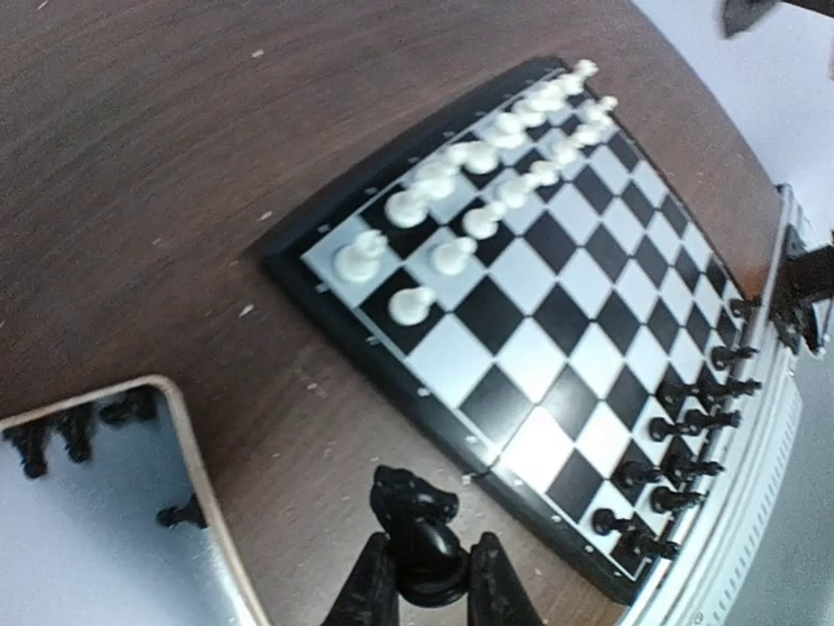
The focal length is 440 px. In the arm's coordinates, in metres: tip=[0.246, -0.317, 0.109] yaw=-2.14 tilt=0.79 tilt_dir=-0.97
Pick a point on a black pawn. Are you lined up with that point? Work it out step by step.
Black pawn: pixel (667, 501)
Spot straight below the gripper: (433, 553)
Gap right in the image ≈ 0.181 m
Gap up in the image ≈ -0.012 m, ignoring height (the point only appears above the landing spot because of the viewpoint)
Image right, in the arm's axes = (cos(yaw), sin(yaw)) = (cos(-2.14), sin(-2.14)) = (-0.539, -0.842)
Image up, in the arm's axes = (-sin(yaw), cos(yaw)) = (0.842, -0.539)
Move = gap right × image right + gap up × image up = 0.181 × (-0.539, -0.842) + (-0.012) × (0.842, -0.539) = (-0.108, -0.146) m
New position = tip + move = (0.246, -0.317) + (-0.108, -0.146) = (0.138, -0.463) m
Distance to move = √((-0.108)² + (-0.146)²) = 0.182 m
Lined up (within 0.02 m)? 0.182 ≥ 0.02, so no
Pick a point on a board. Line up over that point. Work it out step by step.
Board: pixel (594, 299)
Spot straight below the gripper: (433, 553)
Gap right in the image ≈ 0.134 m
Gap up in the image ≈ 0.108 m
Image right, in the arm's axes = (cos(yaw), sin(yaw)) = (cos(-2.14), sin(-2.14)) = (-0.539, -0.842)
Image up, in the arm's axes = (-sin(yaw), cos(yaw)) = (0.842, -0.539)
Move = gap right × image right + gap up × image up = 0.134 × (-0.539, -0.842) + 0.108 × (0.842, -0.539) = (0.019, -0.171) m
New position = tip + move = (0.246, -0.317) + (0.019, -0.171) = (0.265, -0.488) m
Distance to move = √(0.019² + (-0.171)²) = 0.172 m
Lined up already (within 0.02 m)? 0.172 ≥ 0.02, so no
